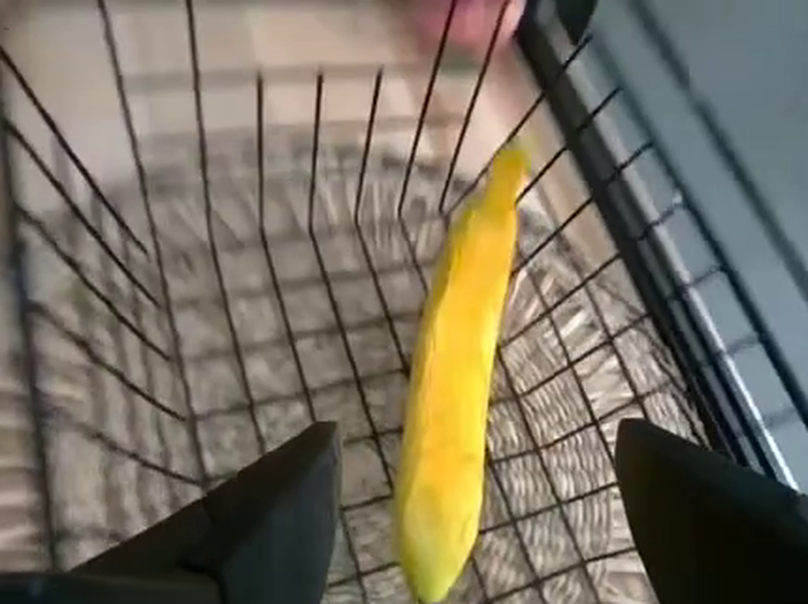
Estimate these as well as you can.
- the yellow banana at [456, 358] less than 0.07 metres from the end effector fingertips
- No.
